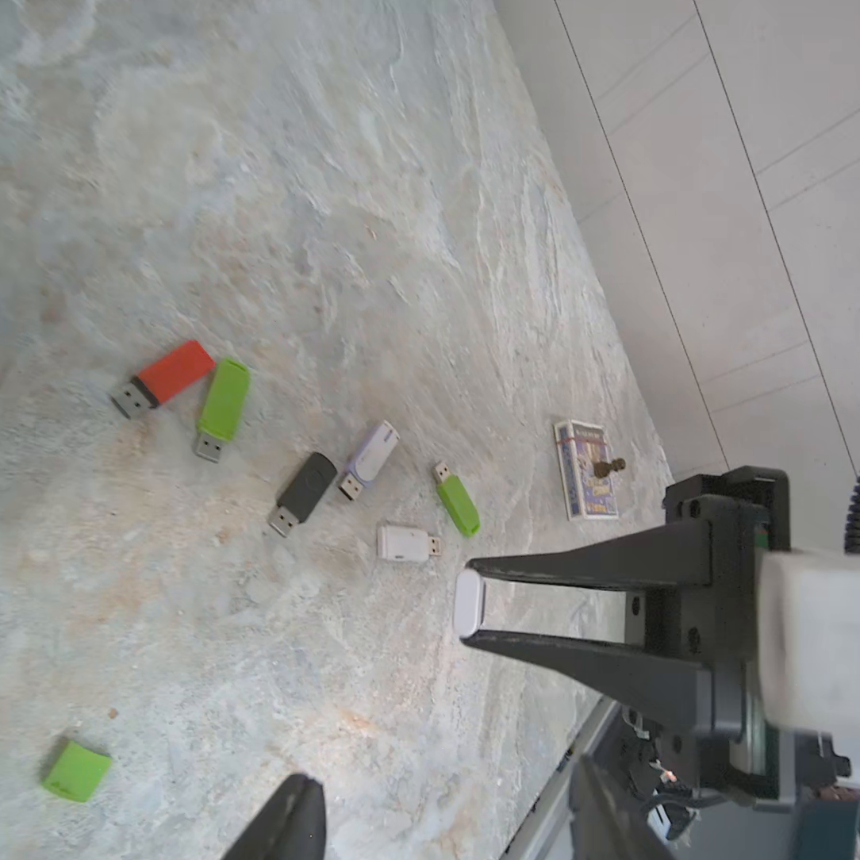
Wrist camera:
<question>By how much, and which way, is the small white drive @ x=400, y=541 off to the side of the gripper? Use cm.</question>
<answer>left 3.3 centimeters</answer>
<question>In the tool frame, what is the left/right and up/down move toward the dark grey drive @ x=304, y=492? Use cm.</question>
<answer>left 8.4 centimeters, then down 5.0 centimeters</answer>
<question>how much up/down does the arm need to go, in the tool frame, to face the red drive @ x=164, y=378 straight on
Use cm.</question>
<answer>up 1.5 centimeters</answer>
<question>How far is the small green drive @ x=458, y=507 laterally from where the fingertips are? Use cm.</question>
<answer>right 0.4 centimeters</answer>
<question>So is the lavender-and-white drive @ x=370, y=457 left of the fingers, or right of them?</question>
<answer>left</answer>
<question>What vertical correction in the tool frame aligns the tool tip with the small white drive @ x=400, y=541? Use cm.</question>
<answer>down 9.5 centimeters</answer>
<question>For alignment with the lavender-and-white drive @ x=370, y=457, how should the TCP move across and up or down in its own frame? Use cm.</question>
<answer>left 5.2 centimeters, then down 4.9 centimeters</answer>
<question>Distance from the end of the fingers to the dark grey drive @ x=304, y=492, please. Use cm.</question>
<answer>about 22.7 centimeters</answer>
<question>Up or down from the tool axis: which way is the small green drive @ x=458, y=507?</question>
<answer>down</answer>
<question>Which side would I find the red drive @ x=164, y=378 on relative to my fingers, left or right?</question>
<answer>left</answer>
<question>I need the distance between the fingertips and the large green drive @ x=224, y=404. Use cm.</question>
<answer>about 23.6 centimeters</answer>
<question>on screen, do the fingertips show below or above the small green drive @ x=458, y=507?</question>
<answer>below</answer>
